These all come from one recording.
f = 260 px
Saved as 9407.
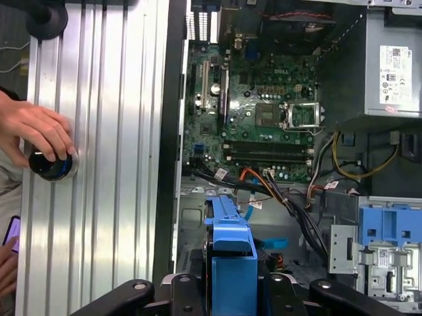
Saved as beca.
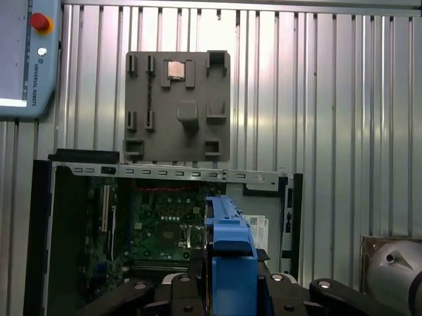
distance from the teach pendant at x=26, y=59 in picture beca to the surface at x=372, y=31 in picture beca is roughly 0.69 m
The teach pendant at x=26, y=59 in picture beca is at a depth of 0.49 m.
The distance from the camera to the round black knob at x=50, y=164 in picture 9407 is 0.43 m.
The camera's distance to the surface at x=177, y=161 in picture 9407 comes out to 0.32 m.
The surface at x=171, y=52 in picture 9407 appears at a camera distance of 0.32 m.
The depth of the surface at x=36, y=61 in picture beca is 0.49 m.
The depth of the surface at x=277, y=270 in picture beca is 0.36 m.
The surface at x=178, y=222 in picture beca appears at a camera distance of 0.50 m.
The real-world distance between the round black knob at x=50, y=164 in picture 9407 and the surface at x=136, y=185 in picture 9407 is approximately 0.15 m.
